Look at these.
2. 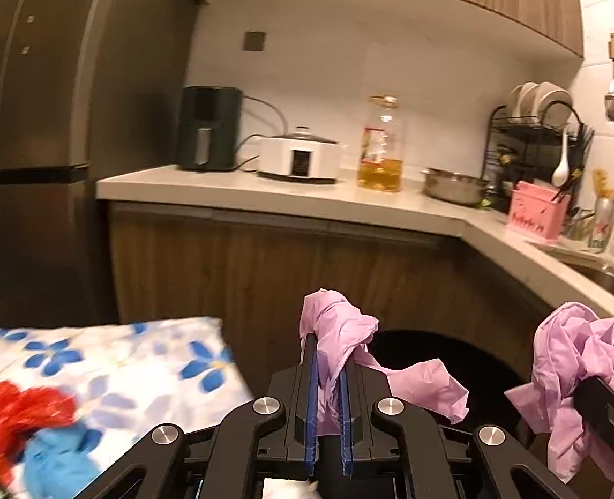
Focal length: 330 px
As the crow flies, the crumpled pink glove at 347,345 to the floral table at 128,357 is fifteen inches.
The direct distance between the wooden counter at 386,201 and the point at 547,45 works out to thirty-nine inches.
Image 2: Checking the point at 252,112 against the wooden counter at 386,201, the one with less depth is the wooden counter at 386,201.
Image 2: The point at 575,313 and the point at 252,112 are fifty-one inches apart.
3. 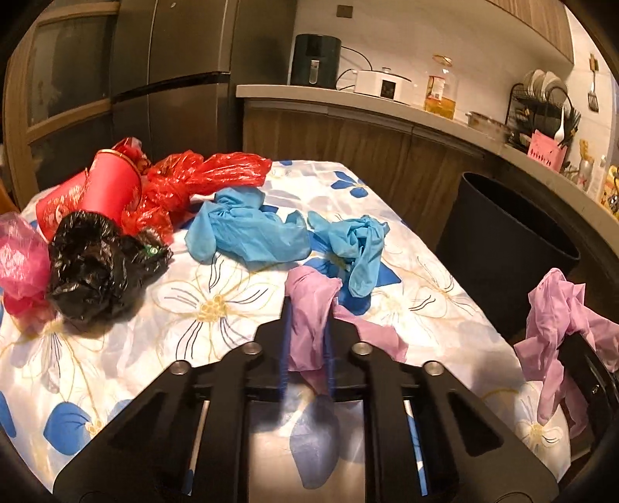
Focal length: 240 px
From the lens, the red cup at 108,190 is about six inches away.
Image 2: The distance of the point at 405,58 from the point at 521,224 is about thirty-four inches.
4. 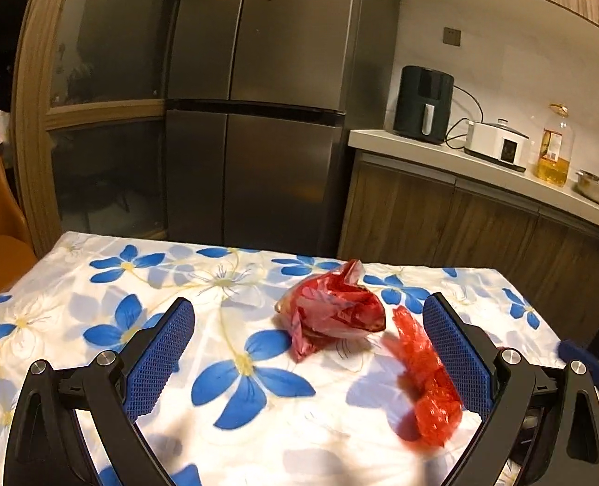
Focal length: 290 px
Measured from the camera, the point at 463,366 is three inches away.
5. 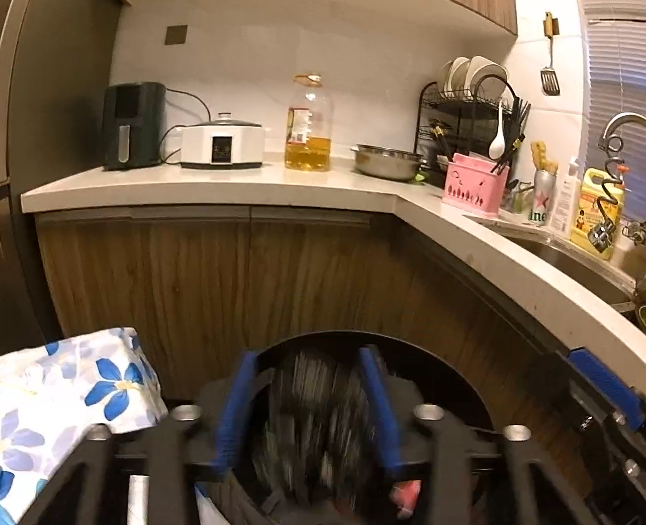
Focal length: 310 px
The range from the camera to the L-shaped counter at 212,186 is twenty-four inches.
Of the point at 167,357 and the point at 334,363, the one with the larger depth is the point at 167,357.
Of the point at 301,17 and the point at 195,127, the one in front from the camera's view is the point at 195,127.
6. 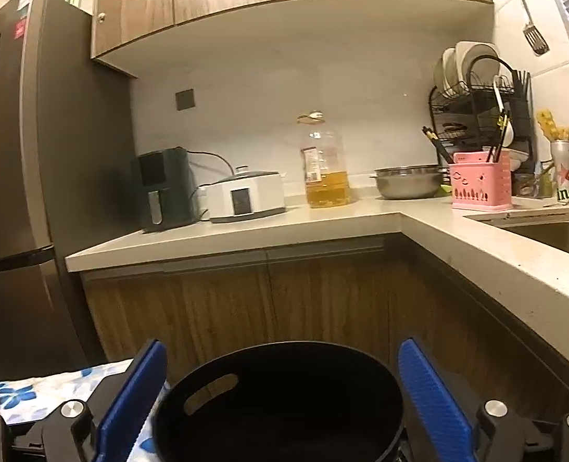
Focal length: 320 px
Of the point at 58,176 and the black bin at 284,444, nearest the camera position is the black bin at 284,444.
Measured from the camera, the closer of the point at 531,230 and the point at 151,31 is the point at 531,230.
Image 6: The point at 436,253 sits nineteen inches from the camera.
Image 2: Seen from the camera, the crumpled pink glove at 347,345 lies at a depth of four inches.
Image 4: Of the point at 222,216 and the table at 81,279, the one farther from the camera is the point at 222,216.
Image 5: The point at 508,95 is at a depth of thirty-four inches.
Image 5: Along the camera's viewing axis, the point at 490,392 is fifteen inches out.
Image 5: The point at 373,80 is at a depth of forty-four inches.
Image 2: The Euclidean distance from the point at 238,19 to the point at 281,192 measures thirty-six inches.
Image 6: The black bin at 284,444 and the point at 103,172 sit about forty-five inches from each other.
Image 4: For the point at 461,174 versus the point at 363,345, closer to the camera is the point at 363,345.
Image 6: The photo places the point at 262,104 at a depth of fifty inches.
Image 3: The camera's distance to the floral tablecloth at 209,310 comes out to five inches.
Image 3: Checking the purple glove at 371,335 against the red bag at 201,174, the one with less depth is the purple glove.
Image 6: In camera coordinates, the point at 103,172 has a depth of forty-three inches.
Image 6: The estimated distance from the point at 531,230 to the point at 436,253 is twelve inches.
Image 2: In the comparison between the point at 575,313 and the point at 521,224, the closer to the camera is the point at 575,313.
